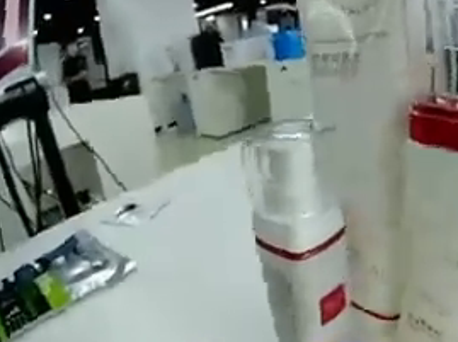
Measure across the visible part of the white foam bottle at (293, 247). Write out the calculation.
True size ≈ 3.2 cm
Edge pixels: (260, 255), (344, 236)
Size in the image = √((344 - 260)² + (255 - 236)²) = 86 px
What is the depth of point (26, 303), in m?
0.246
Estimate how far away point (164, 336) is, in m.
0.205
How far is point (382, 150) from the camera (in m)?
0.110
